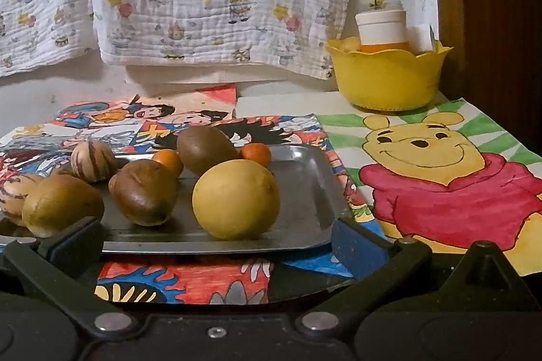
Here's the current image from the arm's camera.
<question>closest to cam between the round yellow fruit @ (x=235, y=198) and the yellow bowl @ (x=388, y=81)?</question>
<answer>The round yellow fruit.</answer>
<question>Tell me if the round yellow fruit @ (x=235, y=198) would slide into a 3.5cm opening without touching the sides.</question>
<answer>No.</answer>
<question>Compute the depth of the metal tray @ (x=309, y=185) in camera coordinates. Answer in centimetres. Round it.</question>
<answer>32cm.</answer>
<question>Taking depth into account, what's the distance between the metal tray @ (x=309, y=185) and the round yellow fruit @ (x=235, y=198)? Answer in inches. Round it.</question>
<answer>5in.</answer>
